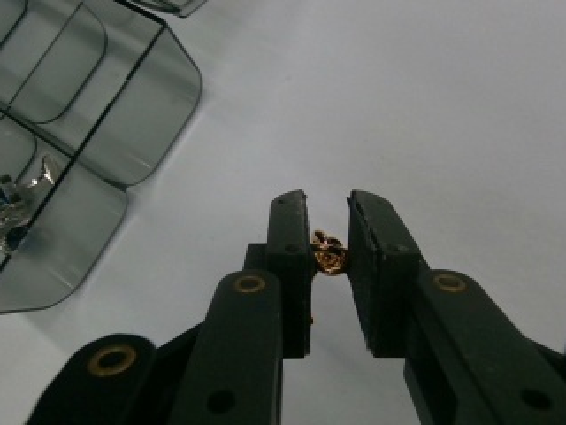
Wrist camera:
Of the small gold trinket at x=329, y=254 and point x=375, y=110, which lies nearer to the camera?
It's the small gold trinket at x=329, y=254.
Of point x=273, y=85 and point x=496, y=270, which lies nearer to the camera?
It's point x=496, y=270.
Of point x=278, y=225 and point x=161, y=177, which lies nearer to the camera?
It's point x=278, y=225.
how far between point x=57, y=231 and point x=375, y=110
About 13.6 cm apart.
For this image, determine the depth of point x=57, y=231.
Approximately 14.9 cm.
